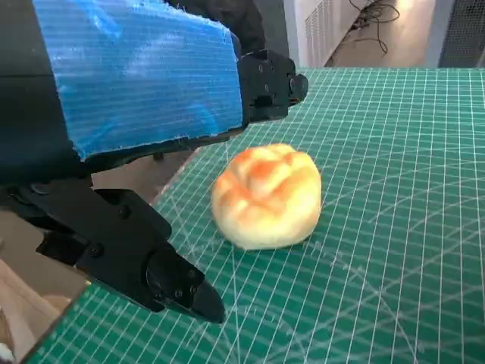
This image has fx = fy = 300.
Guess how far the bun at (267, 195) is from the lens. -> 0.186 m
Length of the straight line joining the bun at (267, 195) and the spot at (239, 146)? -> 0.123 m
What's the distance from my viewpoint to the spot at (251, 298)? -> 0.182 m
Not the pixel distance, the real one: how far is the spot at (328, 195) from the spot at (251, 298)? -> 0.098 m
